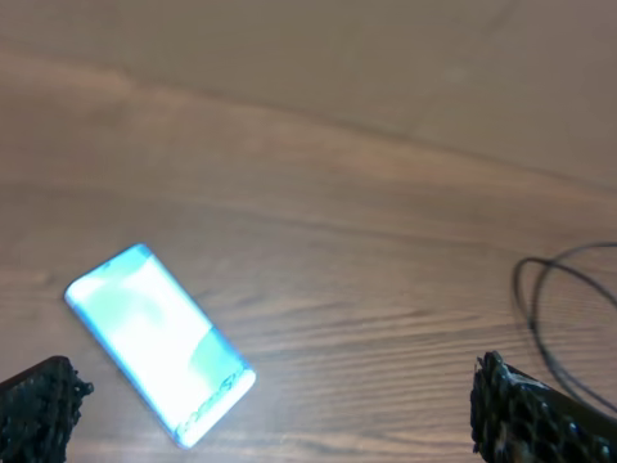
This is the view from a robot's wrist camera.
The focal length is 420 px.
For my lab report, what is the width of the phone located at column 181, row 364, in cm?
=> 8 centimeters, roughly.
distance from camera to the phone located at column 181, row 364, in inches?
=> Estimated at 13 inches.
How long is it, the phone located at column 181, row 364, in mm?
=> Around 158 millimeters, longest side.
